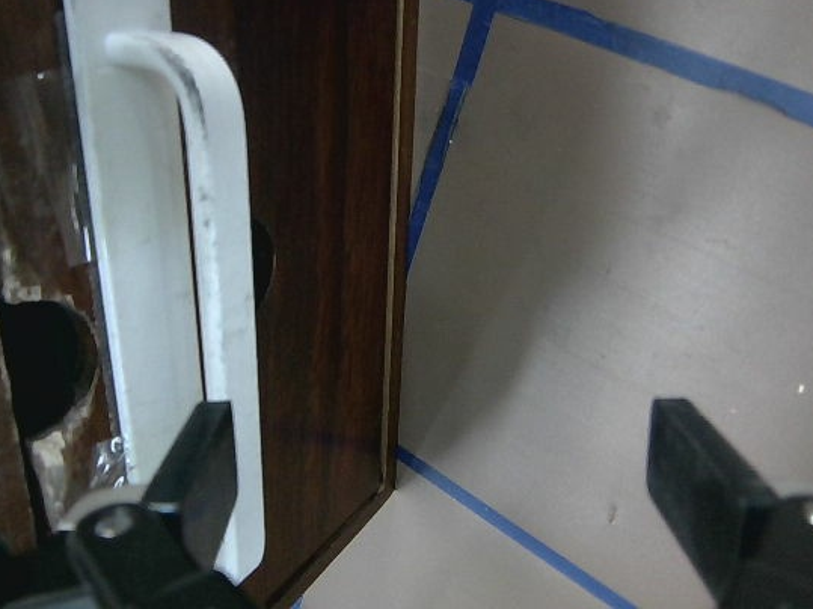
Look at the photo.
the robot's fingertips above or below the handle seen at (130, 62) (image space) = below
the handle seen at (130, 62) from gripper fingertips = 4.3 in
